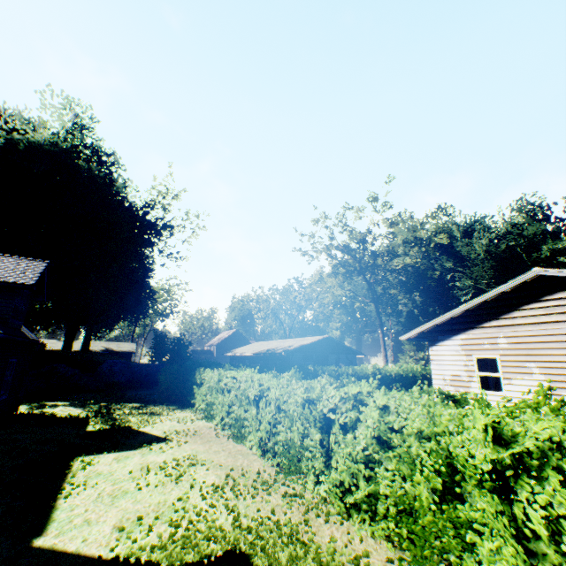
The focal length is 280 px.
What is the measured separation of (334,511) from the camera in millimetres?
5434

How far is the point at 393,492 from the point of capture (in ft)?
16.0

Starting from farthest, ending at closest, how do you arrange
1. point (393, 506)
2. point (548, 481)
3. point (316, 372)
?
1. point (316, 372)
2. point (393, 506)
3. point (548, 481)

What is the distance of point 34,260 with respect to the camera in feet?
42.6

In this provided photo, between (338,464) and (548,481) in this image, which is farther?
(338,464)

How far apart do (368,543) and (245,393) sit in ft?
20.7

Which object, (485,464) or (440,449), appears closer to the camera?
(485,464)

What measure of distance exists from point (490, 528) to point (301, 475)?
460 centimetres

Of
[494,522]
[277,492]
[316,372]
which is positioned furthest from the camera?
[316,372]

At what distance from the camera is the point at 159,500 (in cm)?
584

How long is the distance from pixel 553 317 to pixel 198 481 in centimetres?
1318

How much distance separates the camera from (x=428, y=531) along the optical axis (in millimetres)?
4098

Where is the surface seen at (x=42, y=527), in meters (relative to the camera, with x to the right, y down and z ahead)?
(-4.09, 4.17, 4.82)

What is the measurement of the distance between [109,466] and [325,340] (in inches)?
1163

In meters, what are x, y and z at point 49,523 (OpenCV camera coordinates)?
(-4.07, 4.19, 4.93)

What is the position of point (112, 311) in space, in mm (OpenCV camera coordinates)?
(-35361, 5970, 58781)

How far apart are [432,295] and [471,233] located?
15291mm

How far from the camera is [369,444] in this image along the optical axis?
212 inches

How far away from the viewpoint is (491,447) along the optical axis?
3.54 meters

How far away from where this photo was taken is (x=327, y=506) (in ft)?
18.9

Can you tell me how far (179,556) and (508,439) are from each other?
16.0ft

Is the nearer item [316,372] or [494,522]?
[494,522]

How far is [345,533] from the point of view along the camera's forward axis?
4867mm
